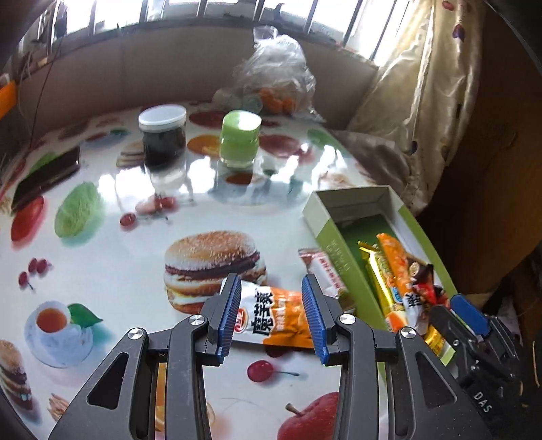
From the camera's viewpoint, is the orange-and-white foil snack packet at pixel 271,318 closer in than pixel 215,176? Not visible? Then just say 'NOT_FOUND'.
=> Yep
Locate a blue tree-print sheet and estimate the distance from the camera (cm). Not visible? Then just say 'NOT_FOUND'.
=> NOT_FOUND
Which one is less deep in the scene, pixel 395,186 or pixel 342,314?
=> Pixel 342,314
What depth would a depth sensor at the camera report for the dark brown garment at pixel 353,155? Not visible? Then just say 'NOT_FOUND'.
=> NOT_FOUND
